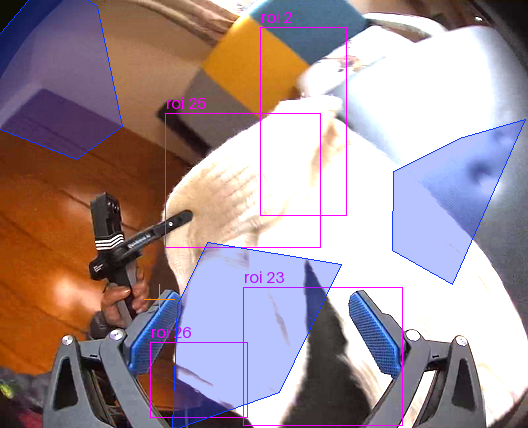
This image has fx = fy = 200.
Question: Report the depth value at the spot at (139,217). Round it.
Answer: 126 cm.

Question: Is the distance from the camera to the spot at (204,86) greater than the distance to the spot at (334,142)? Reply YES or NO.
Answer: YES.

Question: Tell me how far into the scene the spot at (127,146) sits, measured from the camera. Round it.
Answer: 131 cm.

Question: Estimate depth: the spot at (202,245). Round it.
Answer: 29 cm.

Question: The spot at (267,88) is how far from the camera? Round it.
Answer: 78 cm.

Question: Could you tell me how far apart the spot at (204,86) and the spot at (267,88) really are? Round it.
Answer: 35 cm.

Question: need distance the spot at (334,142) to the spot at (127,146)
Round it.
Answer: 174 cm.

